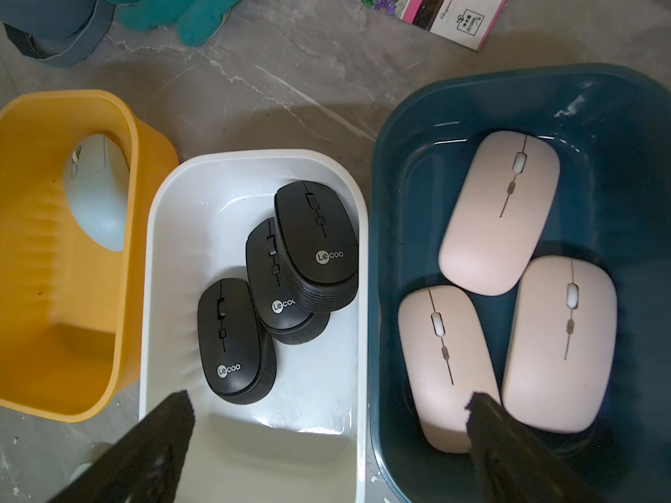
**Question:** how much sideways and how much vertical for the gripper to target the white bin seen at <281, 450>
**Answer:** Left: 1.3 inches, down: 7.3 inches.

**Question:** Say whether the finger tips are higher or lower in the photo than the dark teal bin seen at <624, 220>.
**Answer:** Lower.

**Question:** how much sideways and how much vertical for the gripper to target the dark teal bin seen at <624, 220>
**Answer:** Right: 7.7 inches, up: 0.3 inches.

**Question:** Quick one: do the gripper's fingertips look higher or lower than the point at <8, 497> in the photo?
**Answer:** Higher.

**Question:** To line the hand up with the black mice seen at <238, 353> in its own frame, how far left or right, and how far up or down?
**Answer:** Left: 2.5 inches, down: 3.9 inches.

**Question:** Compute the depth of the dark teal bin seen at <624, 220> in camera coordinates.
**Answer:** 7.8 inches.

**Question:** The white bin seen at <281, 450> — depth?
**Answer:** 10.4 inches.

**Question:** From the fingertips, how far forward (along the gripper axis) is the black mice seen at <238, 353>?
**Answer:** 4.5 inches.

